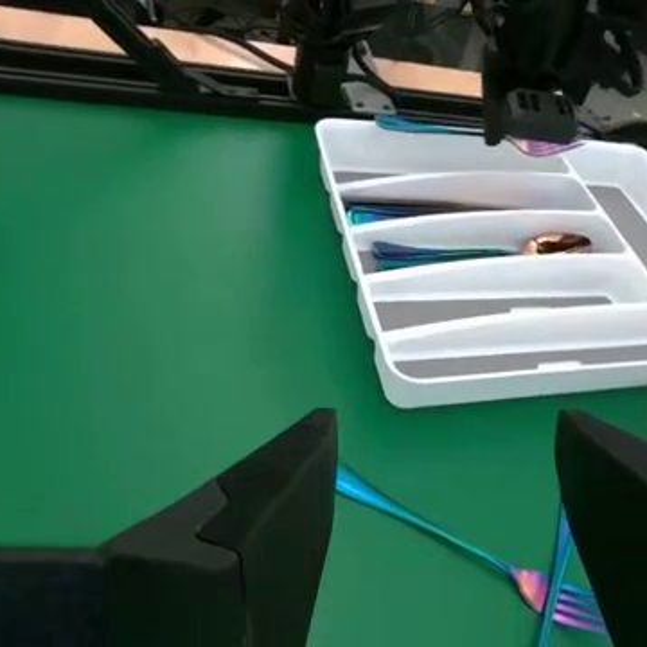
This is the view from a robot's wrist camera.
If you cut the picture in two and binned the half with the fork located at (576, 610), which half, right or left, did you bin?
right

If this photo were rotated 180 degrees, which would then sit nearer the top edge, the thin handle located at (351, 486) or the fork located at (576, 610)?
the fork

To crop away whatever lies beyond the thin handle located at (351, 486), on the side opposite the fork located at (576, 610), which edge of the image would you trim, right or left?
left

